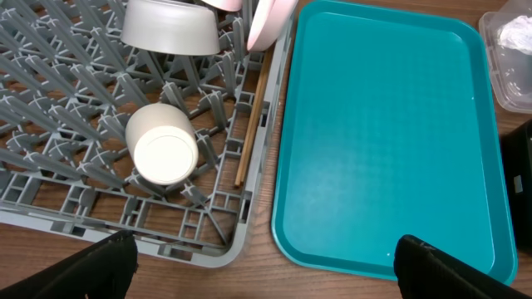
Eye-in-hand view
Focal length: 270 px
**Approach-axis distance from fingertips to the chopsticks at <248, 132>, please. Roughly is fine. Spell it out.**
Twenty-five centimetres.

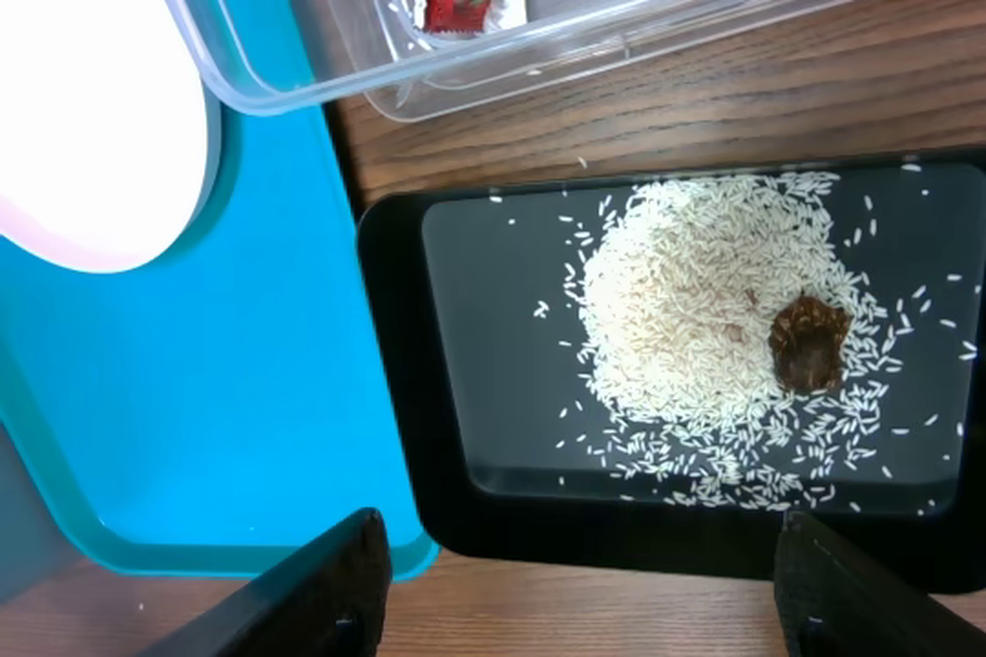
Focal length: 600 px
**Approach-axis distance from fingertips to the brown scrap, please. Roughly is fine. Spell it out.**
Fifteen centimetres.

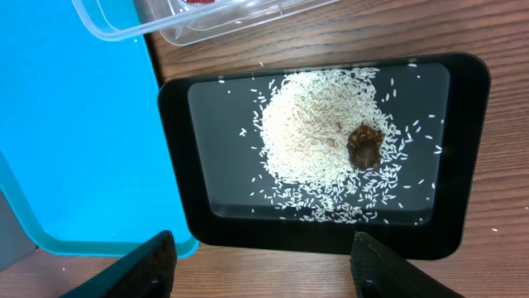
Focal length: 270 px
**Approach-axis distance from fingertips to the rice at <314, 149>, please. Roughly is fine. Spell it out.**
Seventeen centimetres.

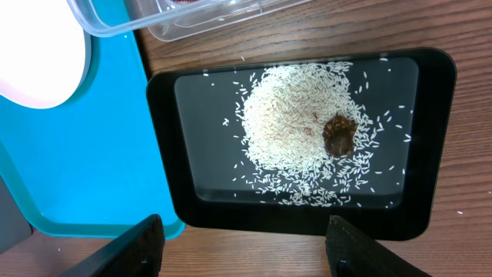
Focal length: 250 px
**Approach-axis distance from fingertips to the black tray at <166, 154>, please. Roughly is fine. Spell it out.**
Eighteen centimetres.

